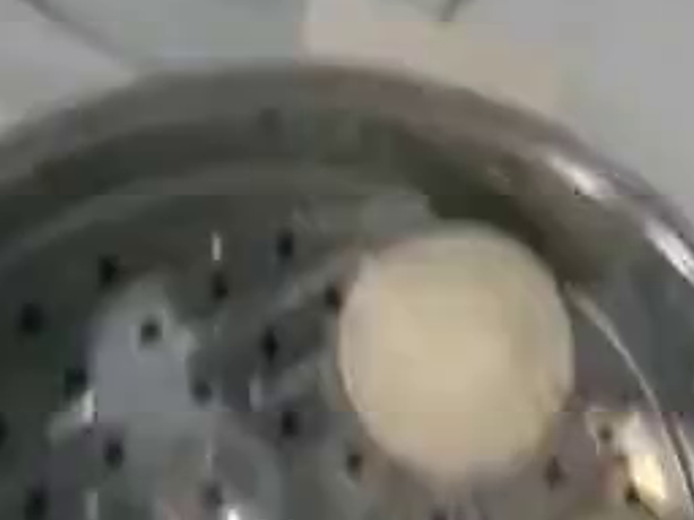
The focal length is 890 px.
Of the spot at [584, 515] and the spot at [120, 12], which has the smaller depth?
spot at [584, 515]
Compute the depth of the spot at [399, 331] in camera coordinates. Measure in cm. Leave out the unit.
24.8
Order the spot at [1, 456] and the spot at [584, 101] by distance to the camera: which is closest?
spot at [1, 456]
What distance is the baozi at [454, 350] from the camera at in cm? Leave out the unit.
24.2
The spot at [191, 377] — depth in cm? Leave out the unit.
27.3
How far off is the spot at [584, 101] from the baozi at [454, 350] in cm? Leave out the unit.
29.5
